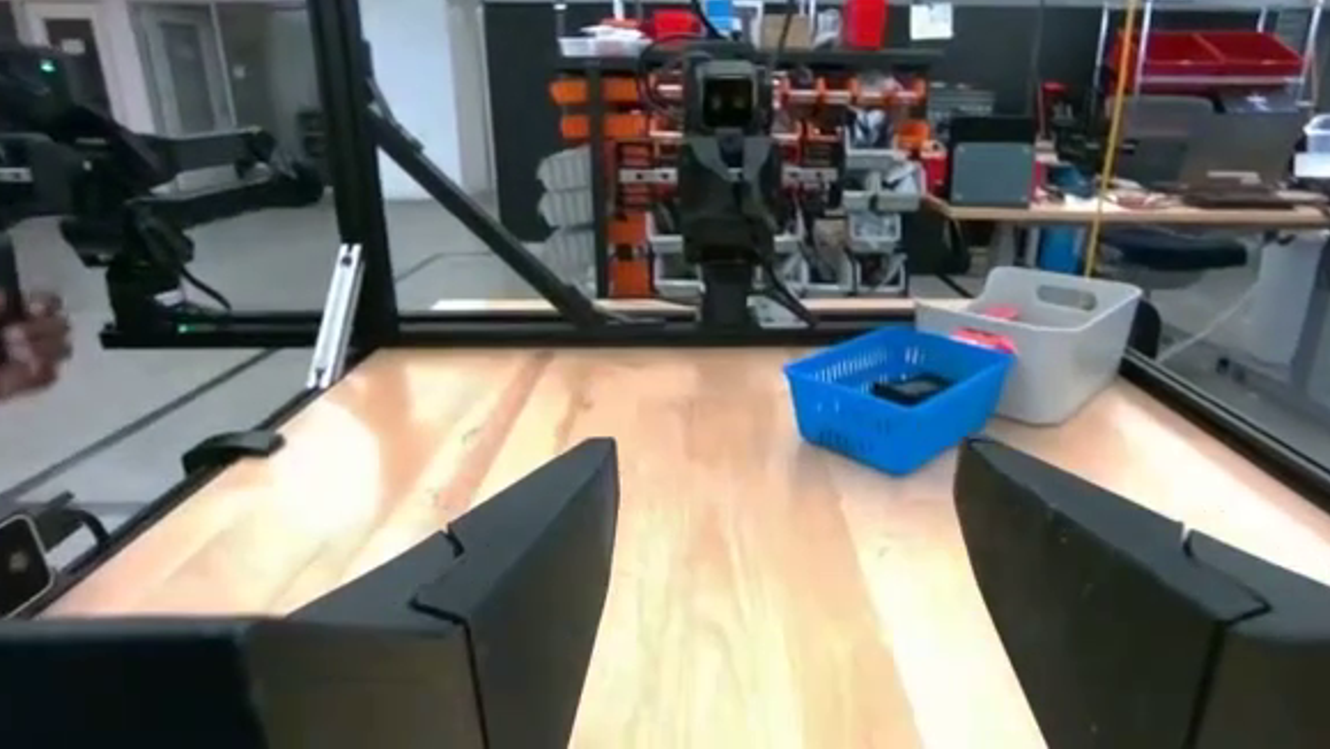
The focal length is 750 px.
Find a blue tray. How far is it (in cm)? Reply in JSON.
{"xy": [890, 435], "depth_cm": 49.0}
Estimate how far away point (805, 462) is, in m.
0.522
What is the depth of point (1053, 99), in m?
4.628
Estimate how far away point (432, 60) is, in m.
4.843
